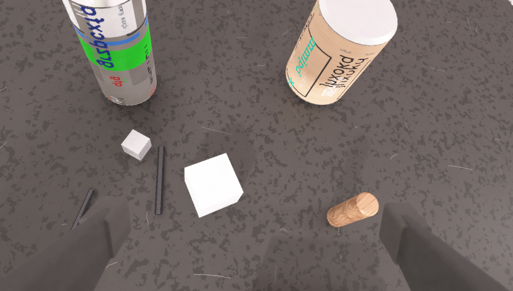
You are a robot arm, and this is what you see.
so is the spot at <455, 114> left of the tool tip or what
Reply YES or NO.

NO

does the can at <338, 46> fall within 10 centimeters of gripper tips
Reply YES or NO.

NO

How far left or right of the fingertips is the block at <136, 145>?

Looks like 10.8 centimeters to the left.

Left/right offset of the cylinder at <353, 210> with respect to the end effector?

Estimate: 8.0 centimeters to the right.

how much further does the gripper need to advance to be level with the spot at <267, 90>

It's 24.7 centimeters.

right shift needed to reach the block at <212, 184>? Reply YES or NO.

NO

